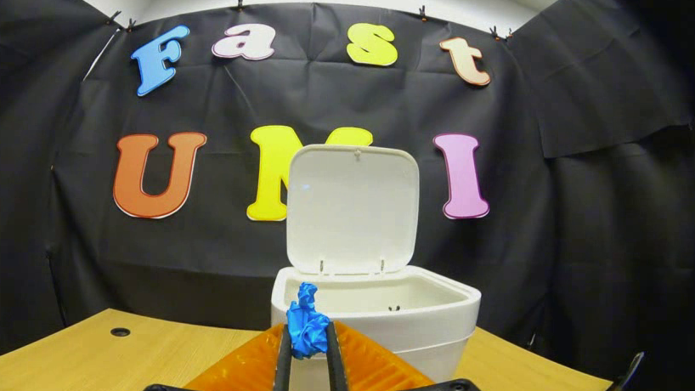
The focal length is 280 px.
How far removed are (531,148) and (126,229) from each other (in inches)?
51.69

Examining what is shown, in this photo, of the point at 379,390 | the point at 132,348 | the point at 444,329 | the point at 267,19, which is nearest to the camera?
the point at 379,390

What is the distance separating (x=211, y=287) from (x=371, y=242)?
486mm

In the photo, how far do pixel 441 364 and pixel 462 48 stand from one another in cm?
117.6

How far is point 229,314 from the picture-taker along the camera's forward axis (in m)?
0.603

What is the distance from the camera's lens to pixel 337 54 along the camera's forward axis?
841 millimetres

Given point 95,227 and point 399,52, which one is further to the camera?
point 399,52

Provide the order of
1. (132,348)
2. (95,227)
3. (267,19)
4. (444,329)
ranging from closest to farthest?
(444,329), (132,348), (95,227), (267,19)

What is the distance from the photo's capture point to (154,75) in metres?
0.682

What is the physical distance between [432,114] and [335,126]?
0.345m

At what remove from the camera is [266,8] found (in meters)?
0.799

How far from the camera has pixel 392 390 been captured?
0.240 ft

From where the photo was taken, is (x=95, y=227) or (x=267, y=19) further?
(x=267, y=19)

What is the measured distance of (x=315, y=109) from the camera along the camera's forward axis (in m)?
0.804

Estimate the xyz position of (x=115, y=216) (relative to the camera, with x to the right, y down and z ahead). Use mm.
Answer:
(-666, 58, 573)

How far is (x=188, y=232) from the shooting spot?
0.633m

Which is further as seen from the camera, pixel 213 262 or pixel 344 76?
pixel 344 76

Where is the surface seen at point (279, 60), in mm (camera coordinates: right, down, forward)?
(-209, -521, 792)

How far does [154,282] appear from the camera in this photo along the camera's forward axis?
569mm

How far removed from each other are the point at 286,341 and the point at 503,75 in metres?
1.140

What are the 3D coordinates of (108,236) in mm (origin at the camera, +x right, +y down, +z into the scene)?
(-689, 127, 552)

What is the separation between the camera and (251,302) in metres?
0.621

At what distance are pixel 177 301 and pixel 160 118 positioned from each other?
64.2cm
